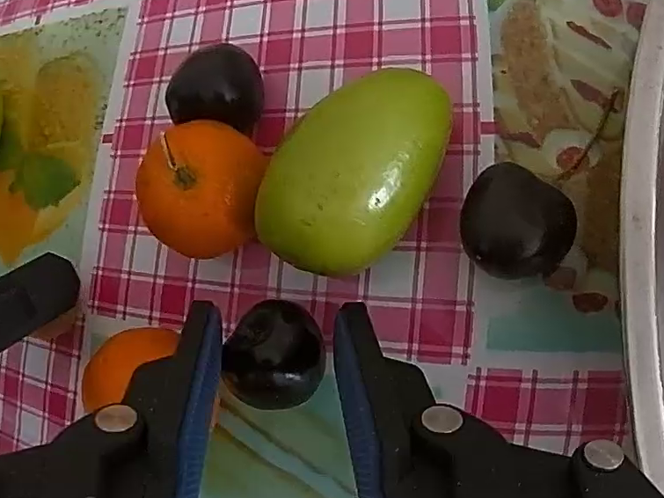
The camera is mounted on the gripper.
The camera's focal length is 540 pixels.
Of the two objects, the dark plum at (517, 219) and the green mango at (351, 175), the one that is longer in reality is the green mango.
In the camera's frame, moving the dark plum at (517, 219) to where the orange at (200, 175) is takes 71 mm to the left, 9 mm up and 25 mm forward.
Carrying the green mango to the orange at (200, 175) means a horizontal move to the left in the frame.
